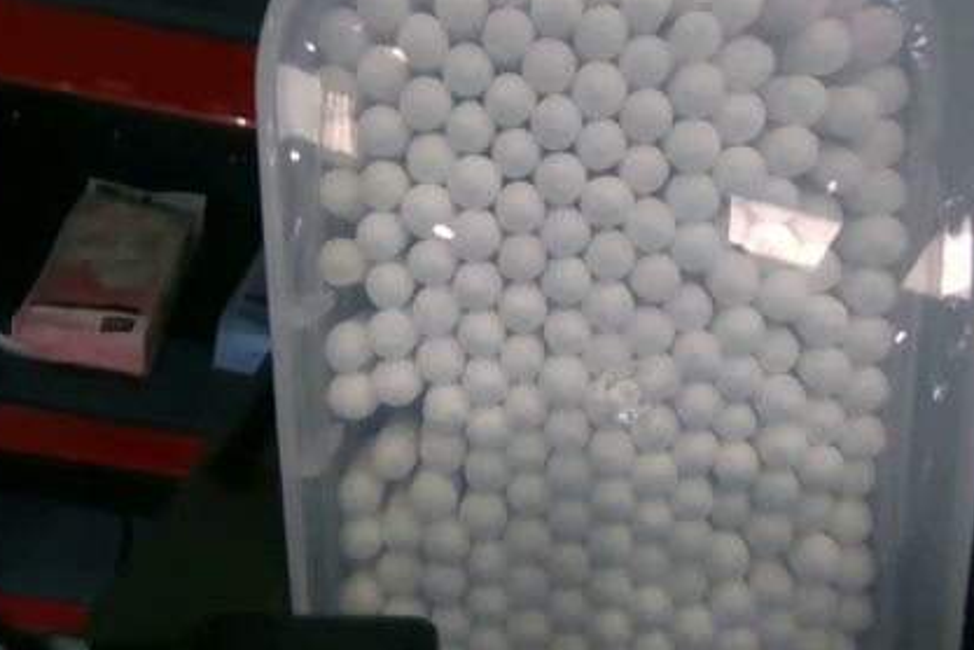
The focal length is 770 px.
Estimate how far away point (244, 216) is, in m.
0.82
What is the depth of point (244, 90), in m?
0.36
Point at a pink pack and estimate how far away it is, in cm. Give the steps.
Pixel: (103, 277)
Opposite edges: (50, 252), (173, 298)
Size in pixels = √((173 - 50)² + (298 - 252)²) = 131 px
Physical size ≈ 12.4 cm
Distance = focal length × physical size / size in pixels = 770 × 12.4 / 131 = 72.9 cm
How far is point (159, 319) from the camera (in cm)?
70.4
